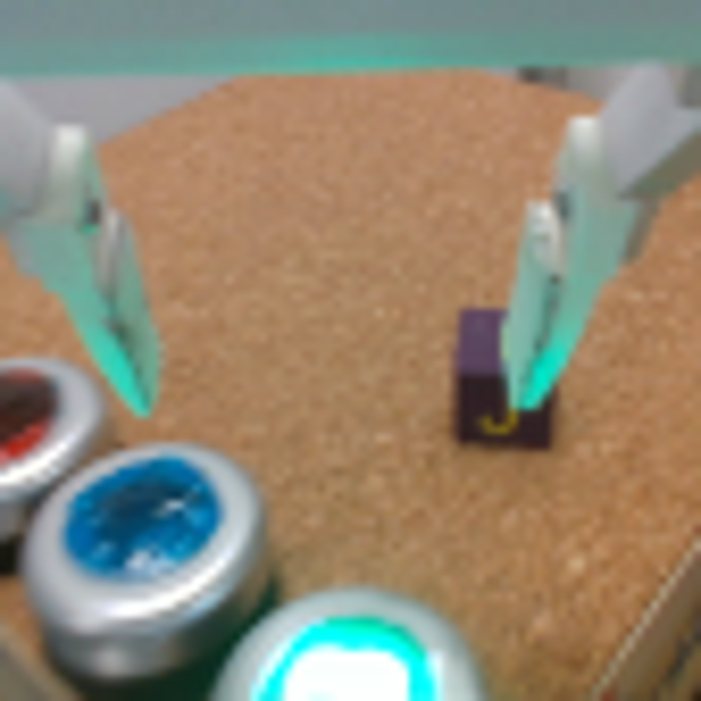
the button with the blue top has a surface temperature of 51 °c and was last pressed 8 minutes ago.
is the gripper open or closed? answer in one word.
open
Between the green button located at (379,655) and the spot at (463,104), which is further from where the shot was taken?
The spot at (463,104) sits farther back.
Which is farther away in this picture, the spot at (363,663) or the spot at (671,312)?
The spot at (671,312) is farther.
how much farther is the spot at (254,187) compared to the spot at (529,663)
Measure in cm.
Roughly 22.2 cm.
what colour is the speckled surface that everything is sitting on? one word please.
brown
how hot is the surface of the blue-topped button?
the blue-topped button's surface is at 51 °c.
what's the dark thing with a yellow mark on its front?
a small purple block
